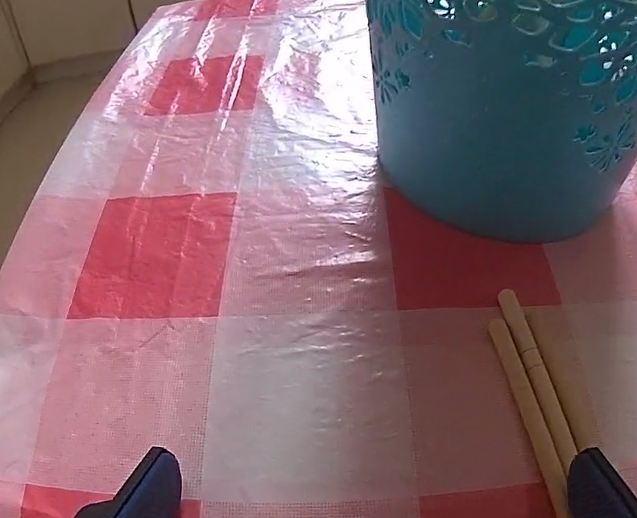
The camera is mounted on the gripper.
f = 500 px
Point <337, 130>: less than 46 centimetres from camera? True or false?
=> true
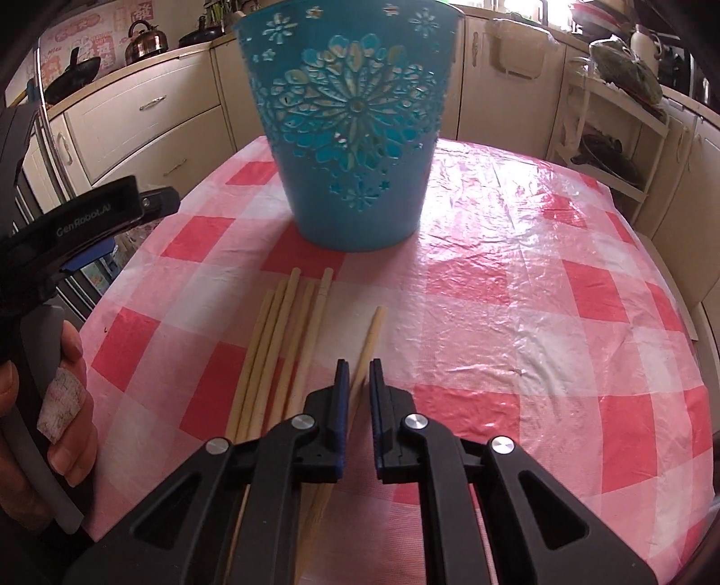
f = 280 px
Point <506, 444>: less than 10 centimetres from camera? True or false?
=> true
